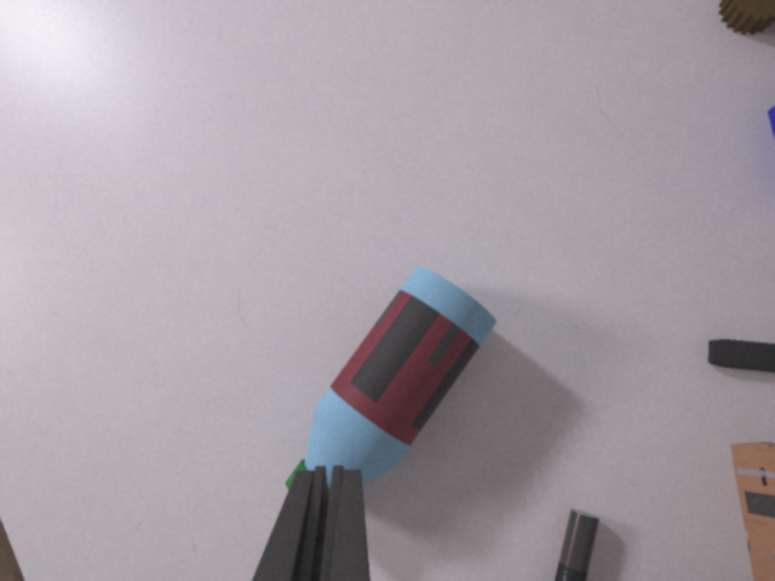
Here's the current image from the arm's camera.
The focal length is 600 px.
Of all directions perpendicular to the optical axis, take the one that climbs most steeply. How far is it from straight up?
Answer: 79°
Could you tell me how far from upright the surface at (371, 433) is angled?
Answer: 73°
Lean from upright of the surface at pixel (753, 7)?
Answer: 90°
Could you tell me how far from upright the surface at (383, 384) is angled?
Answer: 87°
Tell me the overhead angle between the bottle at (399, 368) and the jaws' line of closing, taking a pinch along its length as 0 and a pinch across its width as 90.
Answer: 53°
